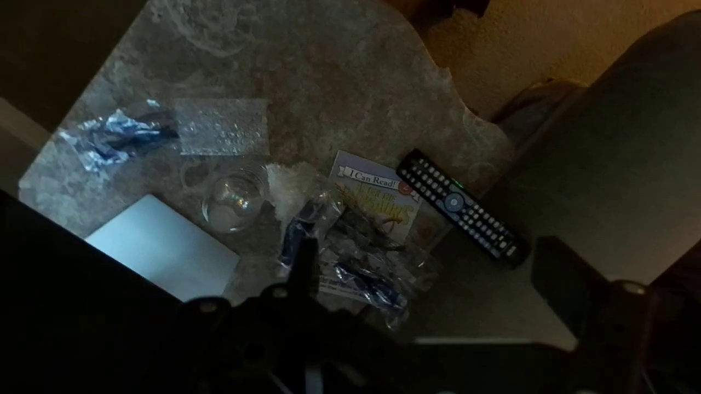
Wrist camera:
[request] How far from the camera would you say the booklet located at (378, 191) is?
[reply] The camera is 62.6 cm from the booklet located at (378, 191).
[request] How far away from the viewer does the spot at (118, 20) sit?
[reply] 107.5 cm or so.
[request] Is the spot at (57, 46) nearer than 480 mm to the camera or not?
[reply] No
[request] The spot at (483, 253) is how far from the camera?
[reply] The camera is 56.5 cm from the spot at (483, 253).
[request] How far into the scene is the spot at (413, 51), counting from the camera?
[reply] Roughly 57.2 cm.
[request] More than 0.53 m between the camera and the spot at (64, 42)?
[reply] Yes
